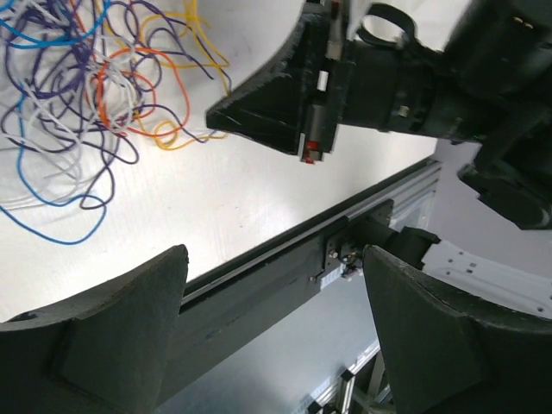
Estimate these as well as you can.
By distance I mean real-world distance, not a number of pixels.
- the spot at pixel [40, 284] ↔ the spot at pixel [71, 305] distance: 24 cm.
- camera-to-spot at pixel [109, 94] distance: 25 cm.
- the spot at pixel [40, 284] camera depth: 27 cm.
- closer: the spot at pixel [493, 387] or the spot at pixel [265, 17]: The spot at pixel [493, 387].
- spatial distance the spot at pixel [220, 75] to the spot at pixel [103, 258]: 20 cm.
